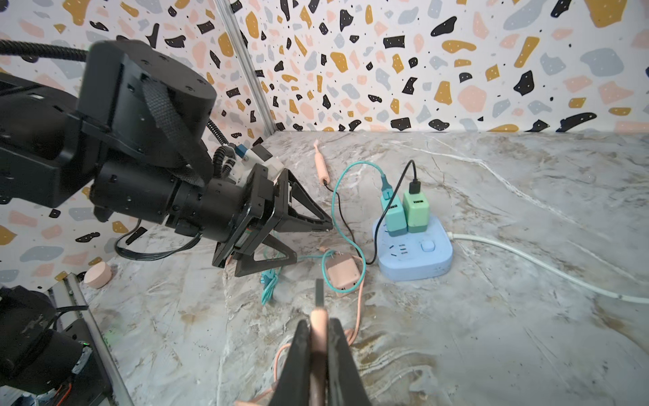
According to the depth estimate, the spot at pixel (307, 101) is 79 centimetres from the camera.
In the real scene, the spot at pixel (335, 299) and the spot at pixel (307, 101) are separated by 66 centimetres, point to point.
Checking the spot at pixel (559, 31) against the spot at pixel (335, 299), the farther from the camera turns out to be the spot at pixel (559, 31).
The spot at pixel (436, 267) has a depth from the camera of 29 centimetres.
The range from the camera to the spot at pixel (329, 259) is 37 centimetres.
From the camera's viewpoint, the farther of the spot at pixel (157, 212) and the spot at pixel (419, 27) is the spot at pixel (419, 27).
